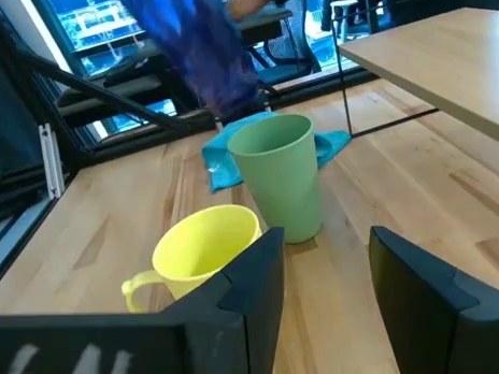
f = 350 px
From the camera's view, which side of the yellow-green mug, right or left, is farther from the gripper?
left
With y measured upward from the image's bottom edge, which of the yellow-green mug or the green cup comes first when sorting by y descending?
the green cup
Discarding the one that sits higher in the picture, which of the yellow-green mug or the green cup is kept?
the yellow-green mug
